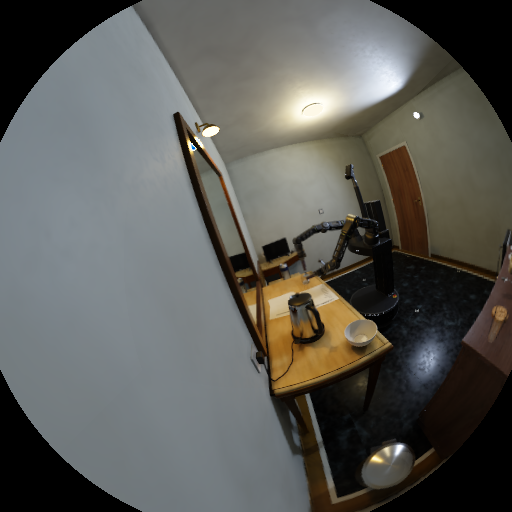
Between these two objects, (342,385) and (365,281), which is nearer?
(342,385)

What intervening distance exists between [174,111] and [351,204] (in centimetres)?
318.9

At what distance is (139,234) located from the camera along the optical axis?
0.196m

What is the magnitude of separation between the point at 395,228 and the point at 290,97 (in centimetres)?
320.8

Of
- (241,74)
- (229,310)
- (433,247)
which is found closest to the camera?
(229,310)

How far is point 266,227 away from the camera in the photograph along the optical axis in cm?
286.3

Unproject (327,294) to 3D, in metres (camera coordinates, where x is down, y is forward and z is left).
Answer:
(0.270, 1.092, -0.502)

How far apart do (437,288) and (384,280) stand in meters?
1.014

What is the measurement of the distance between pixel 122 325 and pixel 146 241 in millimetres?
129

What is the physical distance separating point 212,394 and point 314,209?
301.3 centimetres

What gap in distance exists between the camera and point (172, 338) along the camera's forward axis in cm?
19.3

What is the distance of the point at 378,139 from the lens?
2089 millimetres

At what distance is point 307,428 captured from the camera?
24.85 inches

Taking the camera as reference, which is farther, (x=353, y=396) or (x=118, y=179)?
(x=353, y=396)

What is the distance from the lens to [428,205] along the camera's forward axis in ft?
5.347

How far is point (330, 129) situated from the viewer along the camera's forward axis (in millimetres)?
2133

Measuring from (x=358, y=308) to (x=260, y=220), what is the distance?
2044 mm

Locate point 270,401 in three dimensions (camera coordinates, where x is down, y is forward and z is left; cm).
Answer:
(55.8, 47.6, -5.6)

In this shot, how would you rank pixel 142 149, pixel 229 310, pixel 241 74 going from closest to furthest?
1. pixel 142 149
2. pixel 229 310
3. pixel 241 74

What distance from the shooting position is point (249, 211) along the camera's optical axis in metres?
2.812

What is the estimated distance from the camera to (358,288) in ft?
7.310

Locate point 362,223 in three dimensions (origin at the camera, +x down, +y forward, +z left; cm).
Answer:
(-23.4, 103.2, -76.7)
